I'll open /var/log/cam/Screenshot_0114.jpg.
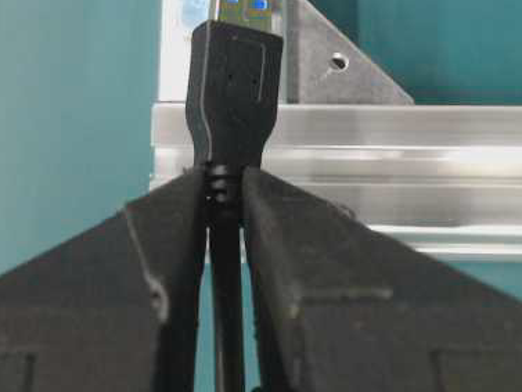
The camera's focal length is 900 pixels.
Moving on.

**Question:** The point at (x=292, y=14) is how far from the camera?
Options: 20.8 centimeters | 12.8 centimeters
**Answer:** 20.8 centimeters

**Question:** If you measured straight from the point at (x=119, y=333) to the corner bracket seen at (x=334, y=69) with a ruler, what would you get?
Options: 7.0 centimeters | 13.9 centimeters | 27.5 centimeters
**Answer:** 13.9 centimeters

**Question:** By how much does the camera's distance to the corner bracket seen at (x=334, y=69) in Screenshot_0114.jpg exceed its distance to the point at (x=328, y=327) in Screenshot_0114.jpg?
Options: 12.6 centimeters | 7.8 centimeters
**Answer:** 12.6 centimeters

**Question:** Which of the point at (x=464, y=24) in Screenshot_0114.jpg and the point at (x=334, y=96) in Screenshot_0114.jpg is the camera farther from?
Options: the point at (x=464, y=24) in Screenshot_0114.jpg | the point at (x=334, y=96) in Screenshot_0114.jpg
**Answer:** the point at (x=464, y=24) in Screenshot_0114.jpg

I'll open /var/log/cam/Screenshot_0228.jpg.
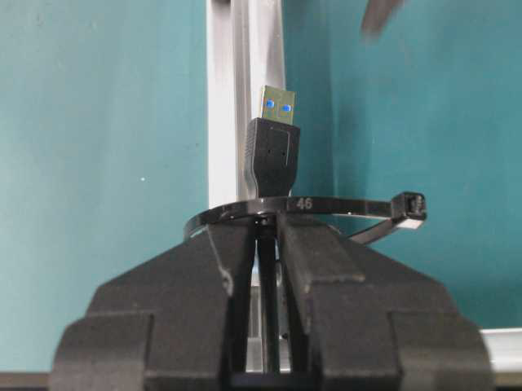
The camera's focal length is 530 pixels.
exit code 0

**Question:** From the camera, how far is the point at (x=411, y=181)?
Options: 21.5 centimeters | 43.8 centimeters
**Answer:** 21.5 centimeters

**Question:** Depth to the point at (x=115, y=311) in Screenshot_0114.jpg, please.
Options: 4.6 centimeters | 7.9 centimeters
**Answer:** 7.9 centimeters

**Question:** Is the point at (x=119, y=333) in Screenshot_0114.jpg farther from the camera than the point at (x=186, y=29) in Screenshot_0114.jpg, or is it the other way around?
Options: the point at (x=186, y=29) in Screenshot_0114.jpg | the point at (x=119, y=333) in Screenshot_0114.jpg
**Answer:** the point at (x=186, y=29) in Screenshot_0114.jpg

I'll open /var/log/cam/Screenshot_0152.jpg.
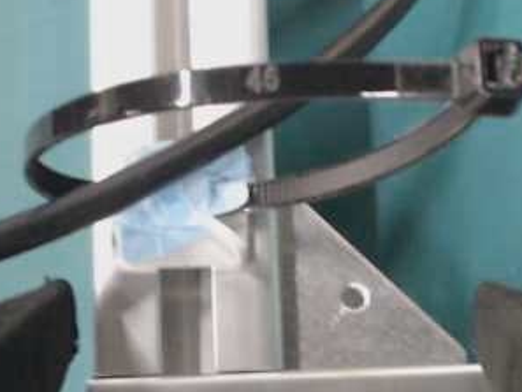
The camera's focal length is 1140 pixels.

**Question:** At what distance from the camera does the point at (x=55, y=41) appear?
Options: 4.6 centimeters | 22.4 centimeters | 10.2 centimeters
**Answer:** 22.4 centimeters

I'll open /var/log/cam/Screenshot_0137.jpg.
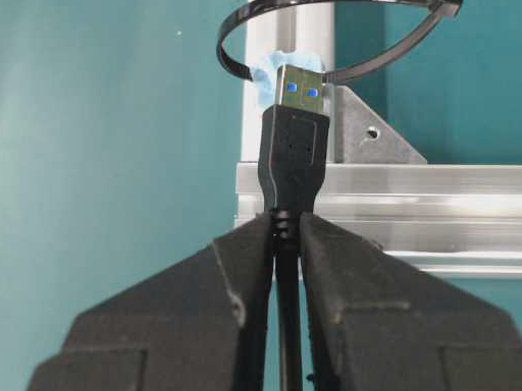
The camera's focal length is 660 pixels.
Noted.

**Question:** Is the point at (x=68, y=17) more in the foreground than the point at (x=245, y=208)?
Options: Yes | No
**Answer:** No

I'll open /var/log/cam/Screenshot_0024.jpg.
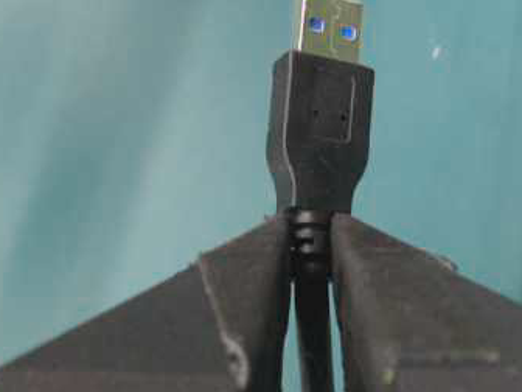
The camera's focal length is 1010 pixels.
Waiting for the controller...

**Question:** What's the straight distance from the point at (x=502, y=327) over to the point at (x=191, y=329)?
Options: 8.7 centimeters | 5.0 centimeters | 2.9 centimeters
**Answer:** 2.9 centimeters

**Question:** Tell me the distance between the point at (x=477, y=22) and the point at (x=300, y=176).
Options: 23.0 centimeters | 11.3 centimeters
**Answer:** 11.3 centimeters

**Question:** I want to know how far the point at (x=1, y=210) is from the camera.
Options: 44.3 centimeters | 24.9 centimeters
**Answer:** 24.9 centimeters

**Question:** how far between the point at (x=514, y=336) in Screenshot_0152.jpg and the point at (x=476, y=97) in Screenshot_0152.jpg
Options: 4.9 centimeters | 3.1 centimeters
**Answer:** 3.1 centimeters

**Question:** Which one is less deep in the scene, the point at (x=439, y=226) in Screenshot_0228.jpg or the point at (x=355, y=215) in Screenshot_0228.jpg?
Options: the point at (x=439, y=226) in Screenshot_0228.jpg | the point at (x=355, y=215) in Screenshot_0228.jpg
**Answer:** the point at (x=355, y=215) in Screenshot_0228.jpg

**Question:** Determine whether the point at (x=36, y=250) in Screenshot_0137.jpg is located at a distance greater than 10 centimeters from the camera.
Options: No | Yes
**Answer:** Yes

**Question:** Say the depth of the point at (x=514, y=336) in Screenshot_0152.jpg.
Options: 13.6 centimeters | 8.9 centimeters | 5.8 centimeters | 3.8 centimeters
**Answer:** 13.6 centimeters

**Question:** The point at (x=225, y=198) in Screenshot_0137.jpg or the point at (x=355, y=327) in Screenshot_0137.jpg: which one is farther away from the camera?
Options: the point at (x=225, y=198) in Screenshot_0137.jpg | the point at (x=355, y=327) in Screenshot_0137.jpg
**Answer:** the point at (x=225, y=198) in Screenshot_0137.jpg

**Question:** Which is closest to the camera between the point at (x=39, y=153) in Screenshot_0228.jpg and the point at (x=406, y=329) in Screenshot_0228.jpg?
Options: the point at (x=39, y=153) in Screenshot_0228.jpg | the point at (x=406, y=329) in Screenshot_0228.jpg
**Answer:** the point at (x=406, y=329) in Screenshot_0228.jpg

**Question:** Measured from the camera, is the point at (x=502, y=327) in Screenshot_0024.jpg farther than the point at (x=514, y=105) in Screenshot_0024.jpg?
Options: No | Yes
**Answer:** No

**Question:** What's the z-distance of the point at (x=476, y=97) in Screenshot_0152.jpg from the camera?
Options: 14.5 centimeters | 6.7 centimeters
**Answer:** 14.5 centimeters

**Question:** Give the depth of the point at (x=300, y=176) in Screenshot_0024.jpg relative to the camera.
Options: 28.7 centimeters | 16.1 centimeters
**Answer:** 16.1 centimeters

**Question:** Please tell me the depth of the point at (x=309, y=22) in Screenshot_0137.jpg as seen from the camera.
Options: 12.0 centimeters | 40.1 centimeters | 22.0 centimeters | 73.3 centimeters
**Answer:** 22.0 centimeters

